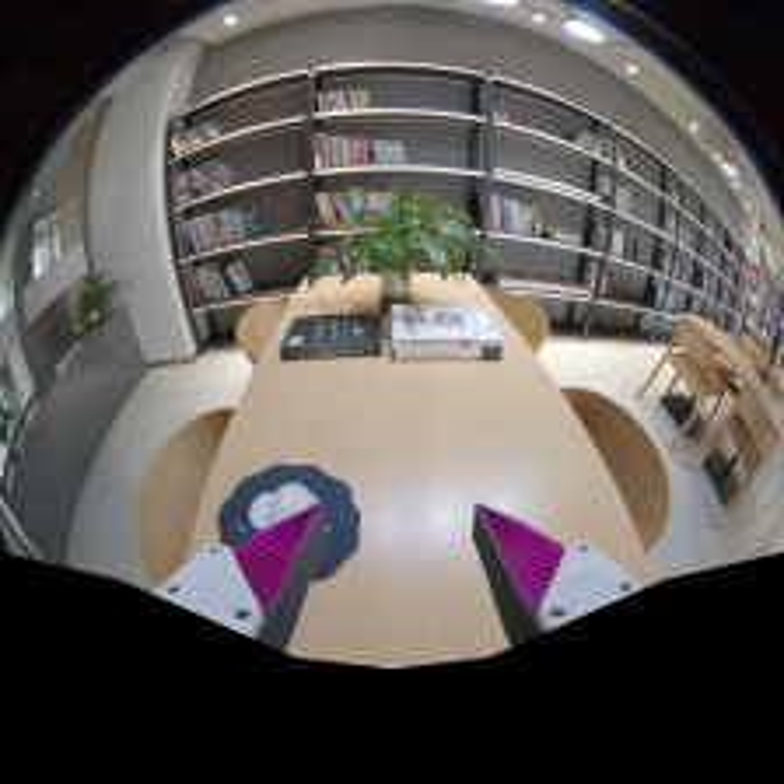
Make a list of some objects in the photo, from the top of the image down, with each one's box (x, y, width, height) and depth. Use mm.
- white book: [385, 140, 21, 24], 1542 mm
- green potted plant: [308, 186, 192, 122], 666 mm
- white book: [224, 259, 32, 35], 1948 mm
- wooden table: [189, 276, 462, 389], 512 mm
- wooden chair: [486, 287, 64, 67], 1038 mm
- wooden chair: [234, 298, 56, 66], 989 mm
- white book: [388, 304, 116, 46], 739 mm
- black book: [280, 315, 102, 45], 744 mm
- wooden chair: [560, 388, 112, 162], 537 mm
- wooden chair: [136, 410, 98, 174], 494 mm

